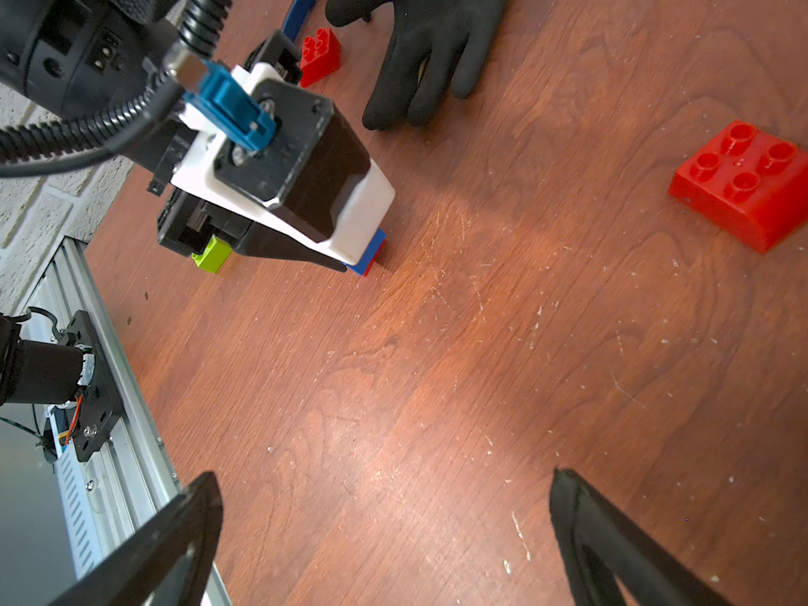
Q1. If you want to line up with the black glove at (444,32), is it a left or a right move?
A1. Right

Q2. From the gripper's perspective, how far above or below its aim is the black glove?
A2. 13.9 centimeters up

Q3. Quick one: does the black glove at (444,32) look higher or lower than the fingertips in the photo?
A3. Higher

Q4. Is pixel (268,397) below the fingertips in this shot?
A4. No

